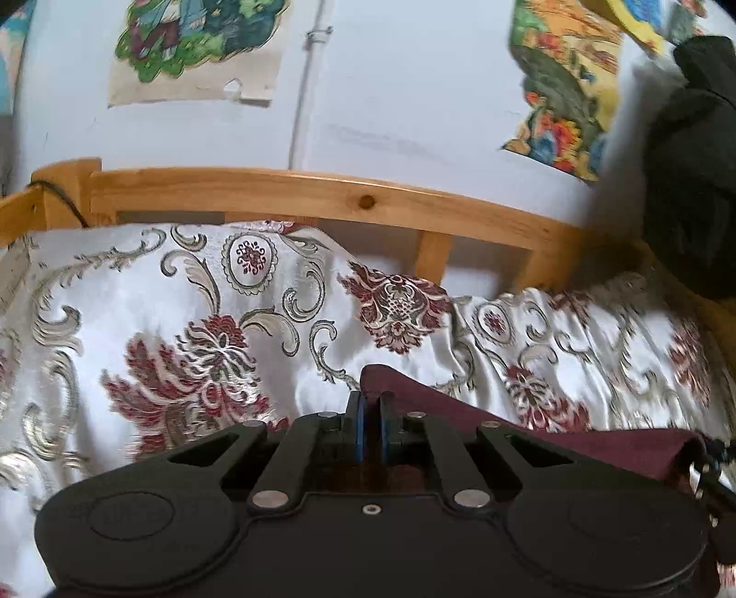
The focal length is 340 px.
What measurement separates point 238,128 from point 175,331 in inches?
11.89

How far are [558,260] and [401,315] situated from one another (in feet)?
0.990

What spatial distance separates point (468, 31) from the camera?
1.191 ft

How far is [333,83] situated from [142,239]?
0.316 meters

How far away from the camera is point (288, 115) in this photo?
15.67 inches

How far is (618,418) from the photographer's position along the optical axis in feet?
1.112

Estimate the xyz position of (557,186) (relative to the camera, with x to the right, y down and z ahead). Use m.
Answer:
(0.331, -0.234, 0.517)

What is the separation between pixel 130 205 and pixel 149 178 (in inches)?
1.67

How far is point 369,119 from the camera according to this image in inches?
16.61

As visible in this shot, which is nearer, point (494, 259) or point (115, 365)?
point (115, 365)

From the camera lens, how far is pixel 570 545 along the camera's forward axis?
0.041 metres

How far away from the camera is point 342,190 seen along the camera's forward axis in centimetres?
40.4

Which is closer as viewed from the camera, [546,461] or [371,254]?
[546,461]

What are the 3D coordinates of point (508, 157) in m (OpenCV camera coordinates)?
(0.218, -0.258, 0.479)

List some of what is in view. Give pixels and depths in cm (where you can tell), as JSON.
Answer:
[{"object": "wooden bed rail", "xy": [321, 193], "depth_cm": 40.2}, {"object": "white satin bedspread", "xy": [207, 322], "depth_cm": 28.1}, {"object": "dark maroon cloth", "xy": [613, 451]}]

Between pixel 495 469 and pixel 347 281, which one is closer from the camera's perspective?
pixel 495 469

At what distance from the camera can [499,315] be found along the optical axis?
1.533ft

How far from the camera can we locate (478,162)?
477 mm
